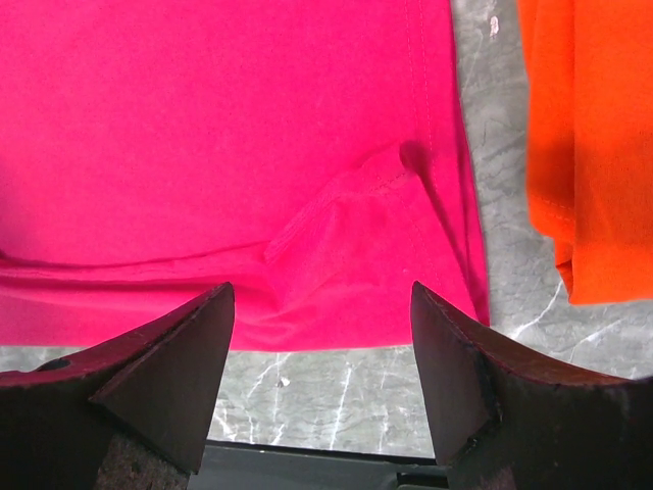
As seen in the photo, which lies farther from the camera: the surface at (386, 115) or the bright orange cloth shirt near (587, 153)? If something is missing from the image, reply "missing". -> the surface at (386, 115)
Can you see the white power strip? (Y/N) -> N
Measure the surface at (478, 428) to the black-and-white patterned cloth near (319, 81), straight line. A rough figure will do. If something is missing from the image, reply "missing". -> missing
